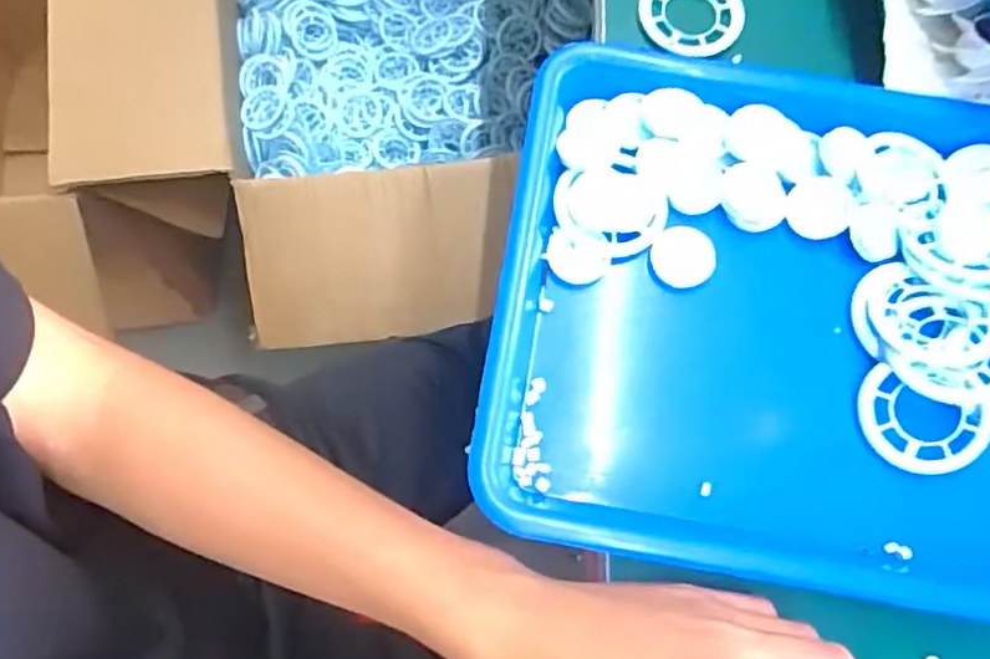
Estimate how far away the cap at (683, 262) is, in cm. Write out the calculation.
Edges: (648, 258), (716, 258)
Real size ≈ 3.5 cm
Size in the image = 716 - 648 = 68 px
Focal length ≈ 720 px
Depth = focal length · real size / size in the image = 720 · 3.5 / 68 = 37.1 cm
